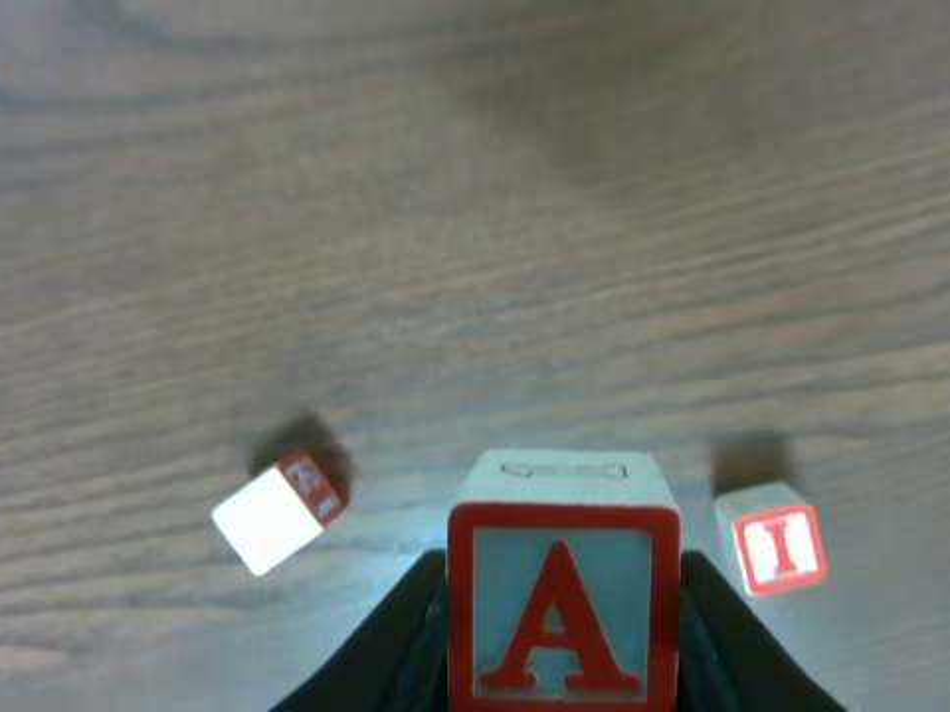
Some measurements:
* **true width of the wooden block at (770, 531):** 0.034 m
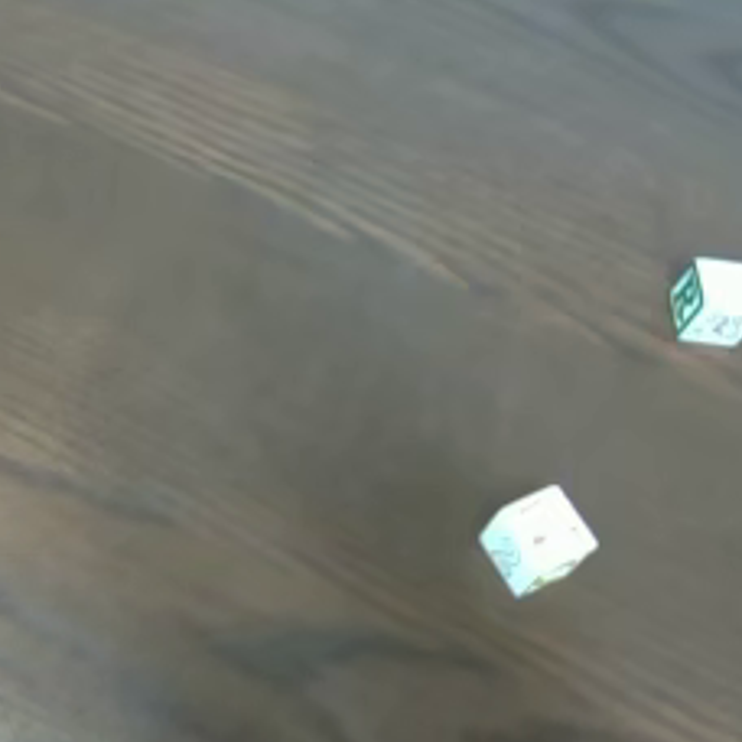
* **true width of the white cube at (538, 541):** 0.038 m
